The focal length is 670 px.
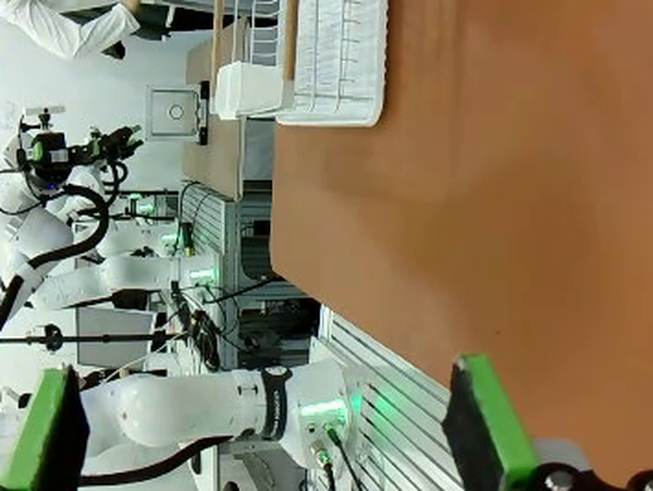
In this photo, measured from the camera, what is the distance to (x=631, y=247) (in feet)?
1.50

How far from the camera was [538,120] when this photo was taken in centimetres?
55.9

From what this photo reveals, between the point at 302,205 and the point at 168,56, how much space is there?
7.939 feet

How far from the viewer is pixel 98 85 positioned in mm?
3163

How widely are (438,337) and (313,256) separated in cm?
41.0

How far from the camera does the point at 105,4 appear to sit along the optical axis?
183.5 cm

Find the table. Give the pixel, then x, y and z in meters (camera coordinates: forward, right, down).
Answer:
(604, 92), at (0.481, 0.219, -0.116)

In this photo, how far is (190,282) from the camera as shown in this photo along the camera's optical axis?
235.2 centimetres

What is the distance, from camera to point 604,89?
1.579 ft

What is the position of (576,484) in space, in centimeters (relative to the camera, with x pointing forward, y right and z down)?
(9.8, 4.1, 3.9)

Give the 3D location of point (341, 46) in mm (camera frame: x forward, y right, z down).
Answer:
(930, 24, -285)

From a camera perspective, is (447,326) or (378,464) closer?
(447,326)

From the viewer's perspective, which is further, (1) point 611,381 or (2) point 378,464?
(2) point 378,464

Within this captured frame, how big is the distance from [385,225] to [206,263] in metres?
1.62

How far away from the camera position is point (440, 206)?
28.17 inches

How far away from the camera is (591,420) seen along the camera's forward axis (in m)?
0.49

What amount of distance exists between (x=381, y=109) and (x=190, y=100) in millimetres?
2254
